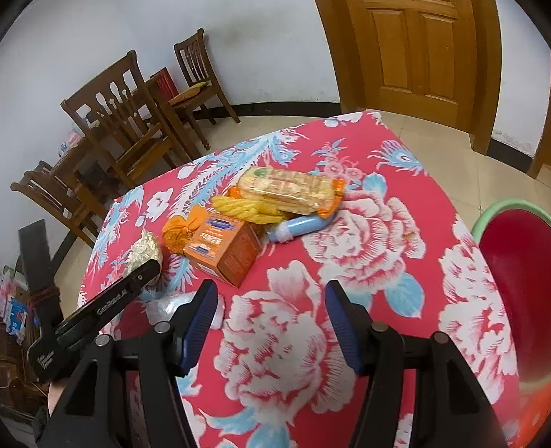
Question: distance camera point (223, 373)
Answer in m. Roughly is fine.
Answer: around 0.15 m

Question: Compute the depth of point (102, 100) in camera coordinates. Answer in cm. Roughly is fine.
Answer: around 66 cm

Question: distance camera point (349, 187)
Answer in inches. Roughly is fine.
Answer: around 9 in

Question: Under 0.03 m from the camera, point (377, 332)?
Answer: no

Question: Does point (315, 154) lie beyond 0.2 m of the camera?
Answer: yes

